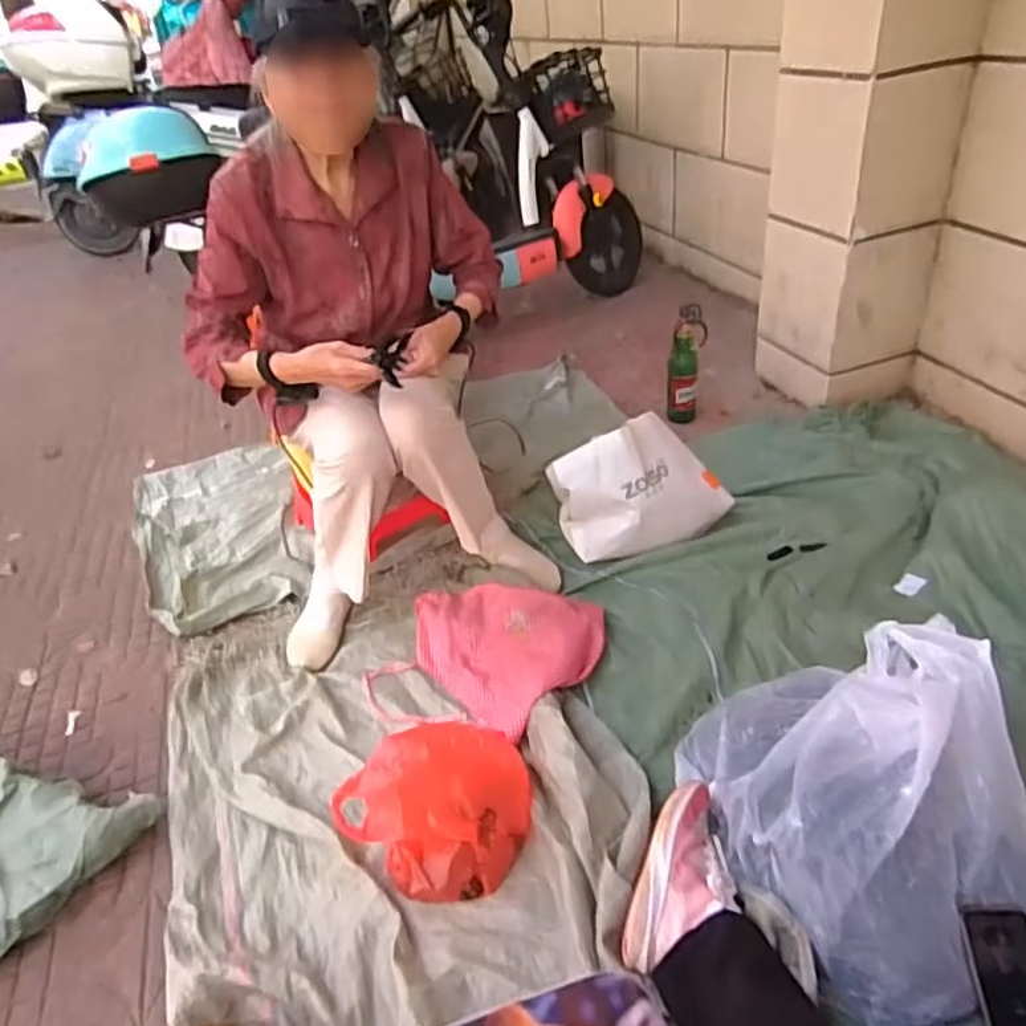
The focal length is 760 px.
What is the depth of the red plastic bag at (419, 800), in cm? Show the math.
Opposite edges: (330, 811), (531, 811)
True size: about 26.9 cm
Apparent size = 531 - 330 = 201 px
Distance = focal length * true size / apparent size = 760 * 26.9 / 201 = 101.7 cm
